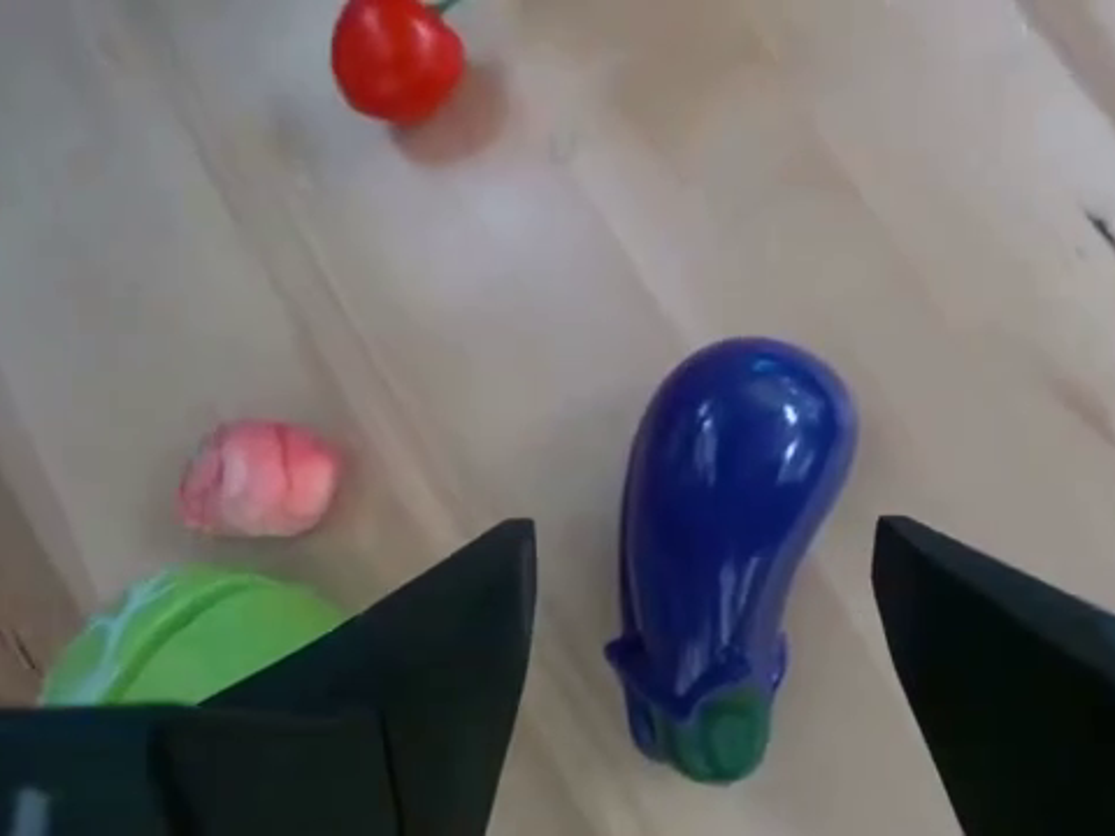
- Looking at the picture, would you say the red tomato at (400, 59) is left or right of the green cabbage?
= right
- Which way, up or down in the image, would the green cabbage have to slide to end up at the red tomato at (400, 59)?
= up
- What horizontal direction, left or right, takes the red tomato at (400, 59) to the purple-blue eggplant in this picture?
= right
